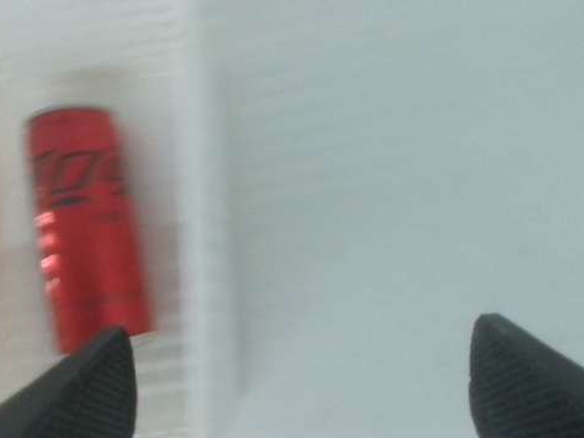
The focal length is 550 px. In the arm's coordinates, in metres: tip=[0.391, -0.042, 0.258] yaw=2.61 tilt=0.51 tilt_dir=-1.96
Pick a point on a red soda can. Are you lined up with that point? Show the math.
Red soda can: at (85, 231)
Where the gripper would land: (327, 308)
Offset right in the image ≈ -0.133 m
Offset up in the image ≈ 0.052 m
Image right, in the arm's axes = (cos(yaw), sin(yaw)) = (cos(2.61), sin(2.61)) = (-0.862, 0.507)
Image up, in the arm's axes = (-sin(yaw), cos(yaw)) = (-0.507, -0.862)
Move = offset right × image right + offset up × image up = -0.133 × (-0.862, 0.507) + 0.052 × (-0.507, -0.862) = (0.088, -0.112) m
Goal = tip + move = (0.391, -0.042) + (0.088, -0.112) = (0.479, -0.154) m
Distance to move = √(0.088² + (-0.112)²) = 0.142 m
Lined up (within 0.02 m)? 0.142 ≥ 0.02, so no
